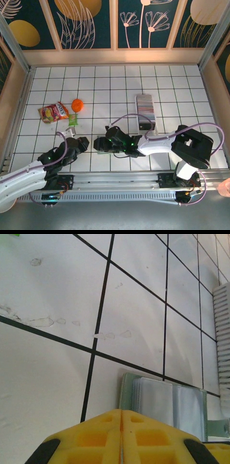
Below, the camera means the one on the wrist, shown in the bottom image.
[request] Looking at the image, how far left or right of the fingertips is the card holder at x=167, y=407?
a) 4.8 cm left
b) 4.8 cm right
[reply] b
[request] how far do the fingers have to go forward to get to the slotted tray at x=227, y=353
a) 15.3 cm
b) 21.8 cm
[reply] b
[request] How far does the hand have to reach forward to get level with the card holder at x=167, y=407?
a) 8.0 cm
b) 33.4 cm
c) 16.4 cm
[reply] a
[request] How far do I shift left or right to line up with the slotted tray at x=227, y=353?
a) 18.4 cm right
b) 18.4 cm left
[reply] a
